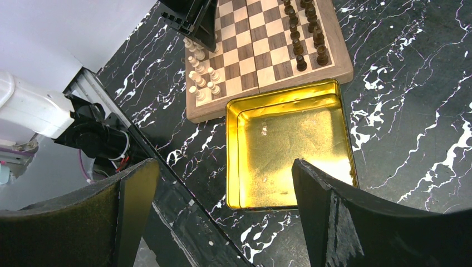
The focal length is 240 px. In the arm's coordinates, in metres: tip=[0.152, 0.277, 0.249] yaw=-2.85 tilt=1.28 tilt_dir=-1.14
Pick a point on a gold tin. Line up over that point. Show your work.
Gold tin: at (290, 144)
Where the gripper would land: (297, 201)
Gap right in the image ~ -0.002 m
Gap up in the image ~ 0.085 m
Image right, in the arm's axes = (cos(yaw), sin(yaw)) = (cos(-2.85), sin(-2.85)) = (-0.958, -0.287)
Image up, in the arm's axes = (-sin(yaw), cos(yaw)) = (0.287, -0.958)
Move = gap right * image right + gap up * image up = -0.002 * (-0.958, -0.287) + 0.085 * (0.287, -0.958) = (0.026, -0.081) m
New position = tip + move = (0.152, 0.277) + (0.026, -0.081) = (0.178, 0.196) m
Distance to move = sqrt(0.026**2 + (-0.081)**2) = 0.085 m
Already lined up (within 0.02 m)? 0.085 >= 0.02, so no
